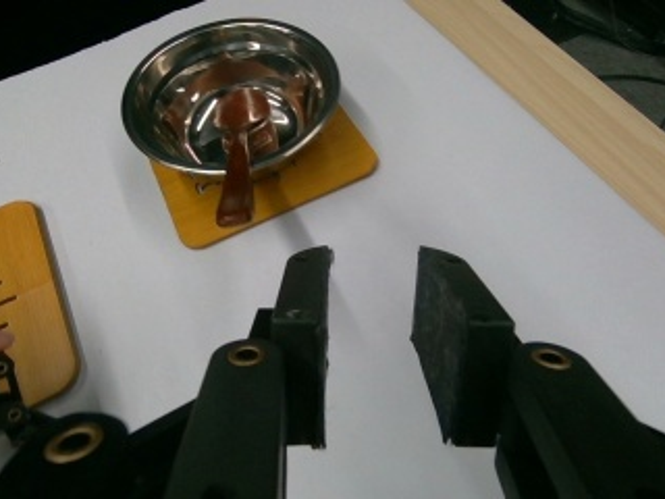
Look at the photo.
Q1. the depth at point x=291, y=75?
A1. 31.1 centimeters

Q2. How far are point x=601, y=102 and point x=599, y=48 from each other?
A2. 132.0 centimeters

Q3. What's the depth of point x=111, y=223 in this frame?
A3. 29.5 centimeters

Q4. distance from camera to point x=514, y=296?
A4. 25.9 centimeters

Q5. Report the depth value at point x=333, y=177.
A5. 30.0 centimeters

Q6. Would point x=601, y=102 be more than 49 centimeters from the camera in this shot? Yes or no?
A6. no

